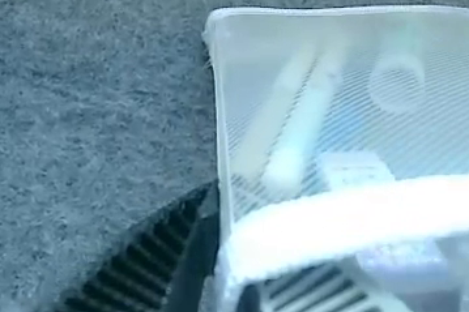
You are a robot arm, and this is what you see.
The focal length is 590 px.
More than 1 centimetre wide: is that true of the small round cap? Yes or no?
yes
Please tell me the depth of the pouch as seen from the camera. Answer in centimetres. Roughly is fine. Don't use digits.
twenty-six centimetres
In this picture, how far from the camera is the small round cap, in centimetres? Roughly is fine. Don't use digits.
twenty-seven centimetres
